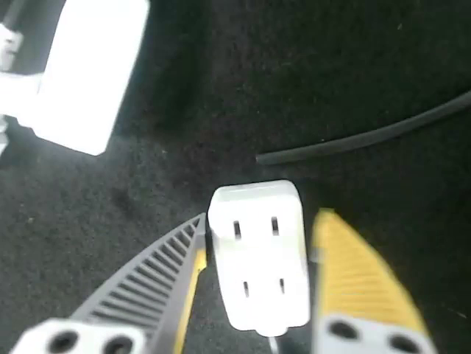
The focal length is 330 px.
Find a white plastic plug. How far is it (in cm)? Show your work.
Position in the image: (255, 219)
Edges: (252, 184), (268, 336)
Apparent span = √((268 - 252)² + (336 - 184)²) = 153 px
Real span ≈ 5.2 cm
Distance from the camera = focal length × real span / apparent span = 330 × 5.2 / 153 = 11.2 cm
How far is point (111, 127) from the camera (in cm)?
10.6
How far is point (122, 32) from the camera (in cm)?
9.6
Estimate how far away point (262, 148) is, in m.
0.121
